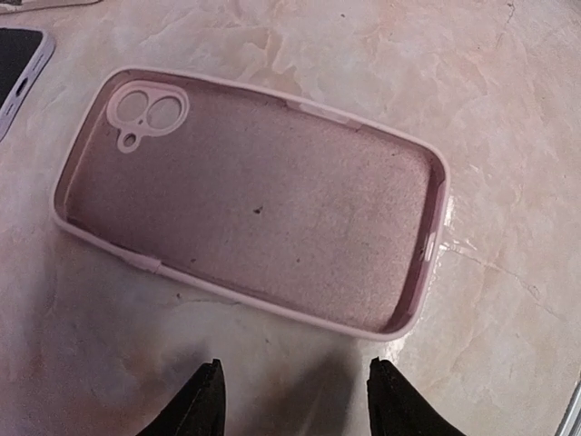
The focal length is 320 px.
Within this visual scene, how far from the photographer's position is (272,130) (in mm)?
124

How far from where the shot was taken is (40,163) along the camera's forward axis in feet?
0.39

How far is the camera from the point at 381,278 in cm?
11.4

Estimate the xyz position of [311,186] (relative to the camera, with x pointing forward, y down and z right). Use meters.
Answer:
(0.120, -0.012, 0.008)

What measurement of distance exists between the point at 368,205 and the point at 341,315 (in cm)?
4.2

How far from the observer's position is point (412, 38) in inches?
5.38

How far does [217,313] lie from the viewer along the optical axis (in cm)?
11.0

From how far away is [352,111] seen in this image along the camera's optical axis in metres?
0.13

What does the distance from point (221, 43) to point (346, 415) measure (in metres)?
0.17

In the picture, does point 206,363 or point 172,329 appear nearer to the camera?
point 206,363

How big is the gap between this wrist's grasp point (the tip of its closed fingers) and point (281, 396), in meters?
0.02

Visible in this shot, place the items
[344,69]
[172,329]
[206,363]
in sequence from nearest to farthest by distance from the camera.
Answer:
[206,363]
[172,329]
[344,69]

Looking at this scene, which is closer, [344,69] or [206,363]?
[206,363]

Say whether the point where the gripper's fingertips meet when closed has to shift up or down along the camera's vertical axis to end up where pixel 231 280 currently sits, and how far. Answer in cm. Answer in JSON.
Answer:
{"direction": "up", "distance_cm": 2.9}

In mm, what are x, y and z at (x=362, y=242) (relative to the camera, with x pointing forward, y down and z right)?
(116, 9, 26)

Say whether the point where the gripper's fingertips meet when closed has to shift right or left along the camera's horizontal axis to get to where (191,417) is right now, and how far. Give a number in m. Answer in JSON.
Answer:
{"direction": "left", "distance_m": 0.025}

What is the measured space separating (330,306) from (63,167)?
0.426ft

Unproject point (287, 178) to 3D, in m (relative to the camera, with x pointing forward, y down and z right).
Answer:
(0.120, -0.015, -0.002)

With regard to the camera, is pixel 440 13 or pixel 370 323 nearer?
pixel 370 323

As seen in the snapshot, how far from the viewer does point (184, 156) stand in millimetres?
121

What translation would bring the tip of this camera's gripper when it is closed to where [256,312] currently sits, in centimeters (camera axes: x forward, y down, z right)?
(1.7, -1.7, -1.4)

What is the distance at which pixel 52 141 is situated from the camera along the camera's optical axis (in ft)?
0.40

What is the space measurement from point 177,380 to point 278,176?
0.09 m

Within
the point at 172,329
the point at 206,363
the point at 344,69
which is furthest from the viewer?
the point at 344,69

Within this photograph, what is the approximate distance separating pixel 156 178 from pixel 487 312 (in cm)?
14.5

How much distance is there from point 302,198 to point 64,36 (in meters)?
0.17

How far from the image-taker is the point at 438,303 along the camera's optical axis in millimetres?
113
